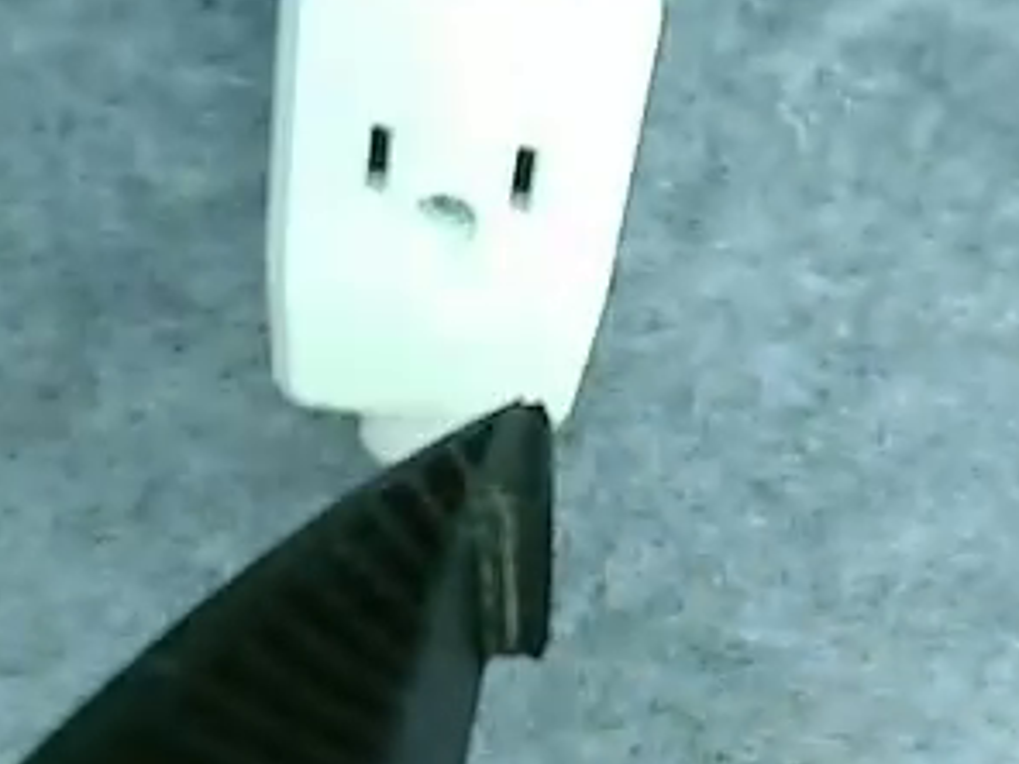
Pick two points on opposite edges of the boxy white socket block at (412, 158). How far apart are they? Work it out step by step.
Physical span ≈ 3.0 cm
Endpoints: (275, 135), (628, 194)
Span in pixels = √((628 − 275)² + (194 − 135)²) = 358 px
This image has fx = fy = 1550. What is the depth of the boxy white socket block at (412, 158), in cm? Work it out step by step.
Depth = focal length × physical span ÷ span in pixels = 1550 × 3.0 ÷ 358 = 13.0 cm
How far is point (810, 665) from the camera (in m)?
0.19
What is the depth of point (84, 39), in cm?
14.3
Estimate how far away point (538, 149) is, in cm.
12.8
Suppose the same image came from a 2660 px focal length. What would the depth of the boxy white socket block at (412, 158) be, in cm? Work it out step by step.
Depth = focal length × physical span ÷ span in pixels = 2660 × 3.0 ÷ 358 = 22.3 cm
